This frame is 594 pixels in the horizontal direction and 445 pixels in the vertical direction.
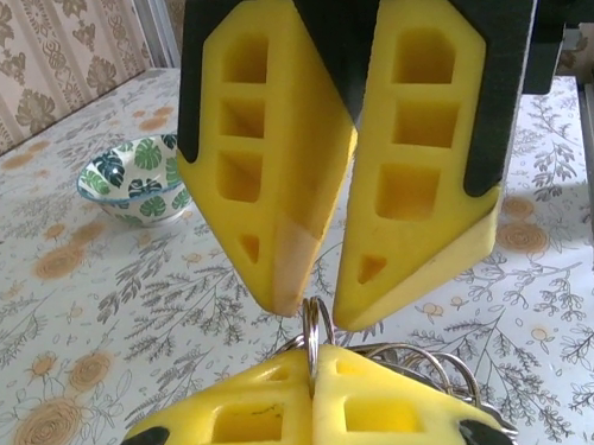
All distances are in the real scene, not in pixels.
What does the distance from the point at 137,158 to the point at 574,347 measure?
417 millimetres

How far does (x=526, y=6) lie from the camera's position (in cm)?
7.3

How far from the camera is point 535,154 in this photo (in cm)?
45.4

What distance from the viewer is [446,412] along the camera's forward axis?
0.067 metres

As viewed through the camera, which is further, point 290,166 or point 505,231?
point 505,231

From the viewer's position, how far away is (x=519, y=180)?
42.5cm

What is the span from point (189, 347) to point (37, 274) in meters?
0.183

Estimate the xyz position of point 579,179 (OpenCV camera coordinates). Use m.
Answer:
(0.257, -0.039, 0.413)

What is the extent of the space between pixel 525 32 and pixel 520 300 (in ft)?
0.929

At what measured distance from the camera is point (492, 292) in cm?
32.6

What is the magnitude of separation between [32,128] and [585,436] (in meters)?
0.747

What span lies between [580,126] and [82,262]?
52.1 cm

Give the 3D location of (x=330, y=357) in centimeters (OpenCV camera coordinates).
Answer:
(0.6, 2.5, 8.5)

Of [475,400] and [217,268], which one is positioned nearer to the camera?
[475,400]

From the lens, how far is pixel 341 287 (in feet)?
0.284

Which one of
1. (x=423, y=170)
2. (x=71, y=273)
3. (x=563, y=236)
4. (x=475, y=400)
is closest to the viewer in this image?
(x=423, y=170)

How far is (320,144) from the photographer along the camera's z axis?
0.109m

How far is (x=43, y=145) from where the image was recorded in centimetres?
64.2

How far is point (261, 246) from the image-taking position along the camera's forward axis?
0.307 feet

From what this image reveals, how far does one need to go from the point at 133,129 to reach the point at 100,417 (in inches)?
17.36

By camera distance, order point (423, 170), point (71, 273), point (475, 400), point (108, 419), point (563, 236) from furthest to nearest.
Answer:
1. point (71, 273)
2. point (563, 236)
3. point (108, 419)
4. point (475, 400)
5. point (423, 170)

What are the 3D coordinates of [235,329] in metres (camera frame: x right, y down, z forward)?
(-0.043, 0.076, 0.334)

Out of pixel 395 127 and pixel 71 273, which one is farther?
pixel 71 273
